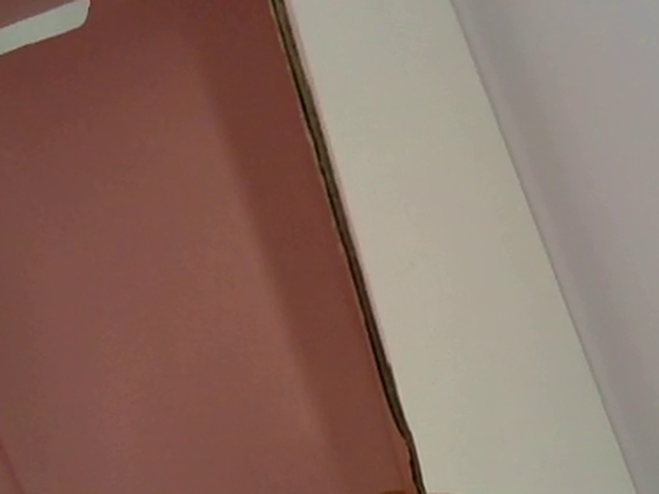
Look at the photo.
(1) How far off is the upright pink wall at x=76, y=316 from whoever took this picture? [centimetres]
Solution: Depth: 15.5 cm.
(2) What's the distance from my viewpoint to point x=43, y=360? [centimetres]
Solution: Its depth is about 15.7 cm.
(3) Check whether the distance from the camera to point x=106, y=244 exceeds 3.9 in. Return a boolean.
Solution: True
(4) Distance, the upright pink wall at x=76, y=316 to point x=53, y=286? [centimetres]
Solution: The distance is about 0.8 cm.
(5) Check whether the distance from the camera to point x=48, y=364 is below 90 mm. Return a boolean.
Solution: False
